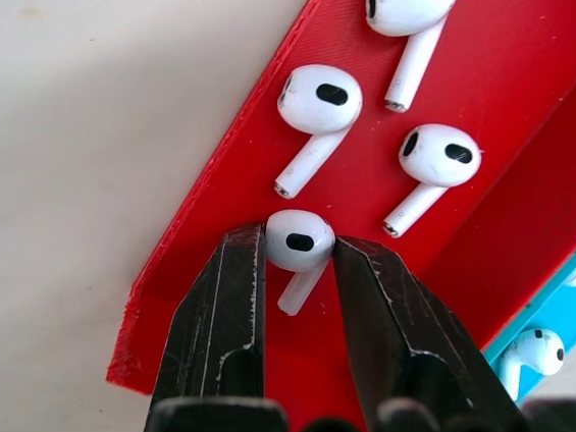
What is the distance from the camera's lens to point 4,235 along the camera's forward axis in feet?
0.31

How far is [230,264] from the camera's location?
76mm

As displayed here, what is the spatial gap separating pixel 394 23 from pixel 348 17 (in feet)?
0.04

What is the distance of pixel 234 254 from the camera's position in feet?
0.26

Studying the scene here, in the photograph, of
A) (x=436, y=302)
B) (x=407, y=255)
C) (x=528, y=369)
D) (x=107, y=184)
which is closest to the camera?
(x=436, y=302)

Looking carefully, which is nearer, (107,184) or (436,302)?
(436,302)

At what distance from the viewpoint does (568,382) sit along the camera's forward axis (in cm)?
14.9

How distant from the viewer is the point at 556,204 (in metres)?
0.10

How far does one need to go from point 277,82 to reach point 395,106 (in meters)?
0.03

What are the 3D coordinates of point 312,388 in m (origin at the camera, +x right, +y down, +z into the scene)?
(0.006, 0.046, 0.106)

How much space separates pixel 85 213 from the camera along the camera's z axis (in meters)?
0.10

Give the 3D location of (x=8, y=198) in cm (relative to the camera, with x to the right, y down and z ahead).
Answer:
(-6.5, -0.4, 9.0)

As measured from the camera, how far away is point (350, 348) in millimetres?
89

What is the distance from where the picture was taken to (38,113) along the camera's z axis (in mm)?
86

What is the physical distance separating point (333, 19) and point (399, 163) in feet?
0.12

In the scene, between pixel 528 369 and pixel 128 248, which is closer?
pixel 128 248

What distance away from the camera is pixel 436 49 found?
9.5 cm

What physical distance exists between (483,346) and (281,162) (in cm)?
6.3

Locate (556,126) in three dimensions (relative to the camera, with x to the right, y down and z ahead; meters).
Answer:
(0.069, -0.023, 0.106)

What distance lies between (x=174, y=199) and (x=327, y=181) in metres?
0.04

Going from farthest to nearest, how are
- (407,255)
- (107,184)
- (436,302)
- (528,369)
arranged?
(528,369) > (407,255) > (107,184) > (436,302)

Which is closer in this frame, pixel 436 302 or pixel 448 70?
pixel 436 302

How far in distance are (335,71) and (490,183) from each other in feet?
0.19
